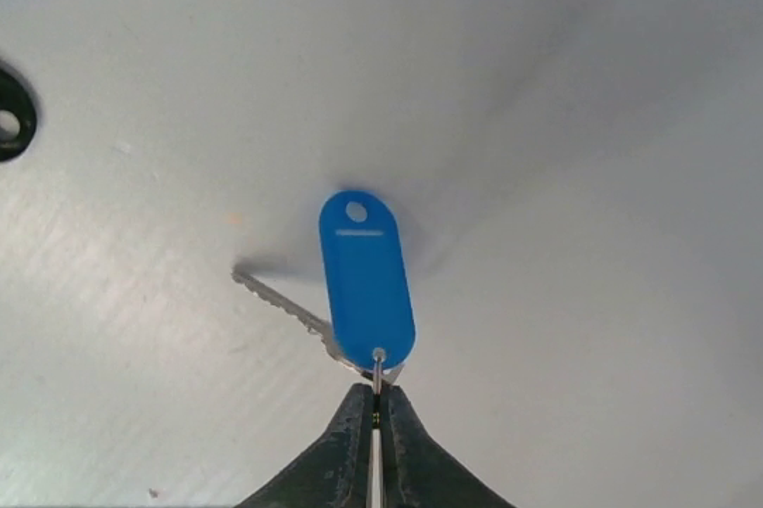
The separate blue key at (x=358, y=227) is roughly 2.1 cm across.
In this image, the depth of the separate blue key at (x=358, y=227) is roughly 16.6 cm.
